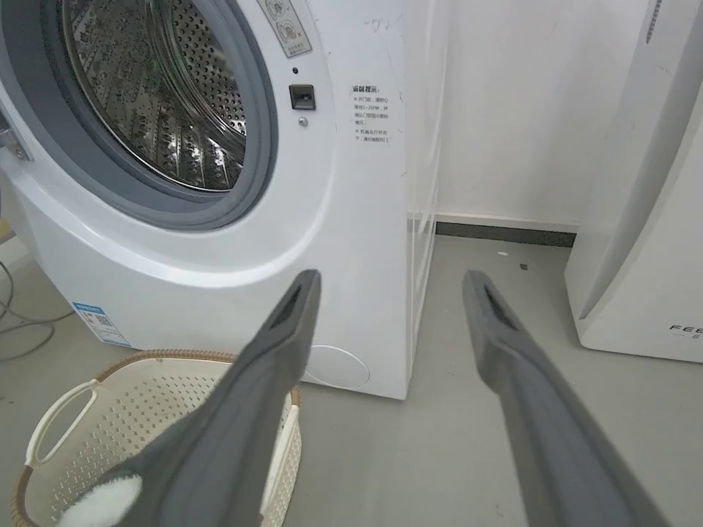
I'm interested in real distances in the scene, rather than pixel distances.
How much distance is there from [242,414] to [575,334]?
785 millimetres

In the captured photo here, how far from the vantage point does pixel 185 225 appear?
49.2cm

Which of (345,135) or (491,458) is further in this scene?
(491,458)

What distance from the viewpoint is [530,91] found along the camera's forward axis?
0.701m

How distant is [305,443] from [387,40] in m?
0.554

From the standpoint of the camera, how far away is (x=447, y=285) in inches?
32.95

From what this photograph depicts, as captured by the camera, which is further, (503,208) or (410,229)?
(503,208)

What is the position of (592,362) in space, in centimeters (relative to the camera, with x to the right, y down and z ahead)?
(44.8, 18.6, 63.2)

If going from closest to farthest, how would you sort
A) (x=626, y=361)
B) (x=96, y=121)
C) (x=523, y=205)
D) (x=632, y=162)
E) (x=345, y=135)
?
1. (x=345, y=135)
2. (x=632, y=162)
3. (x=96, y=121)
4. (x=626, y=361)
5. (x=523, y=205)

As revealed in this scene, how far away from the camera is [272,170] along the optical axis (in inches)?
15.90

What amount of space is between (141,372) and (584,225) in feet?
2.628

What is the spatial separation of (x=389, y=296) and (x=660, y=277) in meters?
0.417

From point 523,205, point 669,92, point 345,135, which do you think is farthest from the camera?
point 523,205

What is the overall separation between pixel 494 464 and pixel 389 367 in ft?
0.701

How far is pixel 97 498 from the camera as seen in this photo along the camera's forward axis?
16.15 inches

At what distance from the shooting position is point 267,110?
35.6cm

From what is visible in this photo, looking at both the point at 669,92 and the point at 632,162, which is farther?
the point at 632,162

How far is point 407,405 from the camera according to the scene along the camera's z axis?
0.608 metres

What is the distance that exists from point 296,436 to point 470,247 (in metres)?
0.668

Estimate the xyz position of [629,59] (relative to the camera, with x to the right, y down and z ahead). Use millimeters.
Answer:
(518, -382, 611)

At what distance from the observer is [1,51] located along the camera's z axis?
40.6 cm

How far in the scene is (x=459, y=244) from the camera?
3.163 ft

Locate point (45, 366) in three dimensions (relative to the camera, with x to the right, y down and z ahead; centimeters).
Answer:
(-62.0, 20.9, 76.8)
